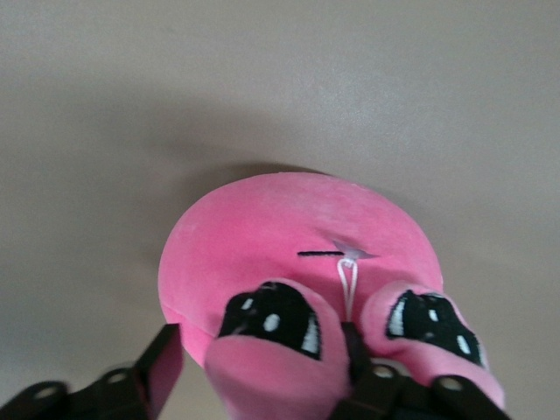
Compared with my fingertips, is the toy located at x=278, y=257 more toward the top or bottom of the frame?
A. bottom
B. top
B
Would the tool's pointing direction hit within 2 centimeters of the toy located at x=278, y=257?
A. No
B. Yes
A
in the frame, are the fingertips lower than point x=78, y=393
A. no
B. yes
A
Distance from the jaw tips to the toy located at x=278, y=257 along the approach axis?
0.018 meters
